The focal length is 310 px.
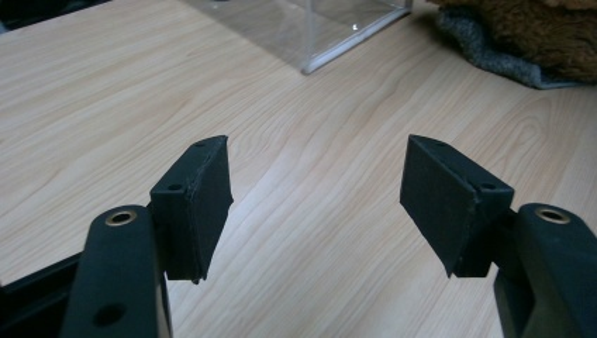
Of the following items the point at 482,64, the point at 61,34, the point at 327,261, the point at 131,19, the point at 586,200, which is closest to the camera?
the point at 327,261

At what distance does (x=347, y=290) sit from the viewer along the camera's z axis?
172 millimetres

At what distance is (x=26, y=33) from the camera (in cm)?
33.9

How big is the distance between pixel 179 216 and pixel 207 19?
365 millimetres

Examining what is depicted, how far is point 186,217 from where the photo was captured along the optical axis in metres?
0.075

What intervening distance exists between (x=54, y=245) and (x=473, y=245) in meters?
0.222

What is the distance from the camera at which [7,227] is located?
19.1 centimetres

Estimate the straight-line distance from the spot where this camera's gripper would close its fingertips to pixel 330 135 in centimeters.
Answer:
14.5

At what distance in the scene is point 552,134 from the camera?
25.8cm

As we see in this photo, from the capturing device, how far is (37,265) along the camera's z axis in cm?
17.6

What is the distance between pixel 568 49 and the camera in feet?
0.920

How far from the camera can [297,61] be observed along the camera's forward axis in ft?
1.034

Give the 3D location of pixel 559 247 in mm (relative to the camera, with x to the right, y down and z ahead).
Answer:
(52, 15, 60)

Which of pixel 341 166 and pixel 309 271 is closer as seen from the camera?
pixel 309 271

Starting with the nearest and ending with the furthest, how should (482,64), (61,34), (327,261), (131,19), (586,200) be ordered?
(327,261), (586,200), (482,64), (61,34), (131,19)

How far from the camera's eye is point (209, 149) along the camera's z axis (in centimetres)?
9.7

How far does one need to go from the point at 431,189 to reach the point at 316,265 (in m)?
0.107

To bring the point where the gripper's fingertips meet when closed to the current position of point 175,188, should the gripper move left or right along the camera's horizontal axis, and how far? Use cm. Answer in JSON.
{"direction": "left", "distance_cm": 3.6}

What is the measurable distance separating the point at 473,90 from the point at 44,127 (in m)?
0.382

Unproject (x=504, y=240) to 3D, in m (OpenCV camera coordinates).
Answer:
(0.049, 0.017, 0.073)

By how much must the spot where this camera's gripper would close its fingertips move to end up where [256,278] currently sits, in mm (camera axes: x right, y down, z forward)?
(-29, 67, 68)

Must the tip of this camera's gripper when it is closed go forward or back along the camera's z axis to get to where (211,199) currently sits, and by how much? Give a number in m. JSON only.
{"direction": "back", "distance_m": 0.018}

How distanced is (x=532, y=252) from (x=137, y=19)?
440 millimetres

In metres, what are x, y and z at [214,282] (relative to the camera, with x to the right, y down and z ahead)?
(-0.048, 0.064, 0.173)

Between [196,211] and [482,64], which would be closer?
[196,211]

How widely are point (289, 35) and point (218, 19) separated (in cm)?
9.5

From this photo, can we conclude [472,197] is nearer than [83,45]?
Yes
